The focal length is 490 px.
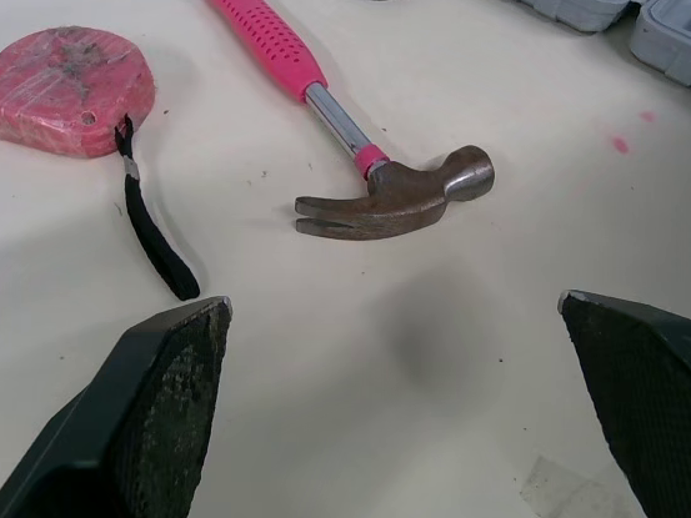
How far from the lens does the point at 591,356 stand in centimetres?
9.0

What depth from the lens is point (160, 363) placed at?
67mm

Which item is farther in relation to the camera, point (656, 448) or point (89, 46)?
point (89, 46)

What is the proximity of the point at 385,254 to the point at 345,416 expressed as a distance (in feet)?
0.180

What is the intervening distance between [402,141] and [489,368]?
0.302 feet

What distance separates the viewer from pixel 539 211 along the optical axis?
0.570ft

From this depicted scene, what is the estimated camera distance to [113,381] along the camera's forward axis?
0.064 meters

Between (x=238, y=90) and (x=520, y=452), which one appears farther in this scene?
(x=238, y=90)

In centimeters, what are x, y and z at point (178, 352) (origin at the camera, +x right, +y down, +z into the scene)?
(-2.5, 1.4, 7.3)

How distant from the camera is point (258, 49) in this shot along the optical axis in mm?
194

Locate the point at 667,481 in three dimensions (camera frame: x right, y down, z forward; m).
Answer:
(0.046, 0.032, 0.068)

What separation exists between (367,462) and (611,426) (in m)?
0.062

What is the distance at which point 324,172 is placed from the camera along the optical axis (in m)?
0.175

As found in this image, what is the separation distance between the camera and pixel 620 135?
196 millimetres

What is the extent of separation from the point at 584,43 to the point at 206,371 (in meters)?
0.234

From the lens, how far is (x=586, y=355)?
9.2 cm

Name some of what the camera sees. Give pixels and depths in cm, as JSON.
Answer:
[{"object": "hammer", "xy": [364, 150], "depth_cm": 17.0}]

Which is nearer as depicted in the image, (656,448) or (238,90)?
(656,448)
